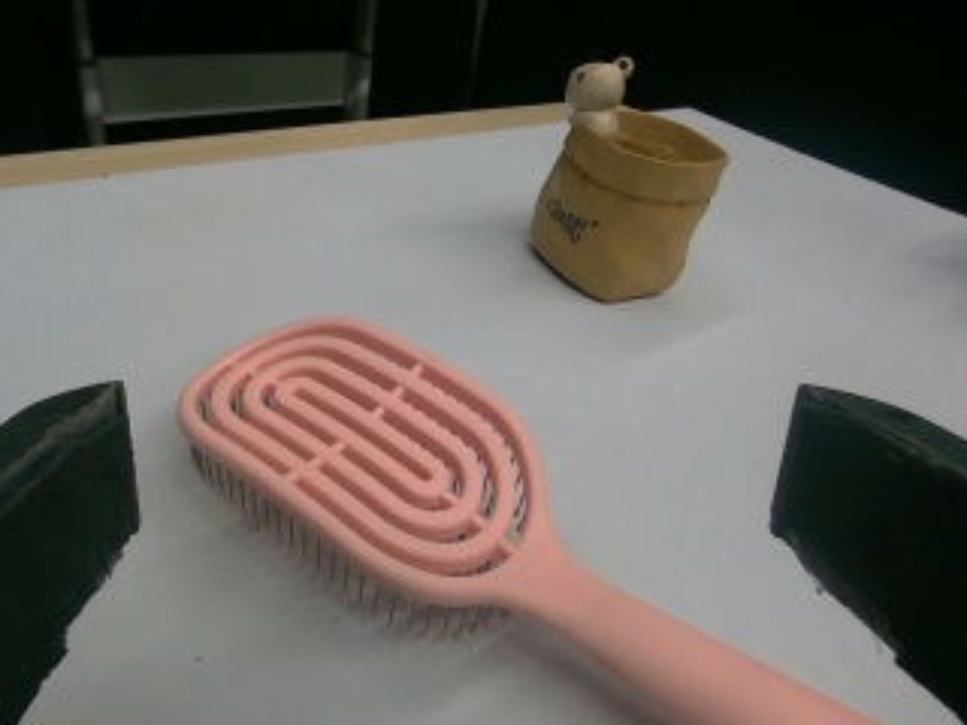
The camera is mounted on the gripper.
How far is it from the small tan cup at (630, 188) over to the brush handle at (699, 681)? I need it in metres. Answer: Somewhere around 0.220 m.
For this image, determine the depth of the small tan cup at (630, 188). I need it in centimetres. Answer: The small tan cup at (630, 188) sits about 30.4 cm away.
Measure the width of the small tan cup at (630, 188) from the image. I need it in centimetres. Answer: Maybe 7.5 cm.
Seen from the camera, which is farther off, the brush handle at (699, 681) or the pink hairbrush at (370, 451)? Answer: Looks like the pink hairbrush.
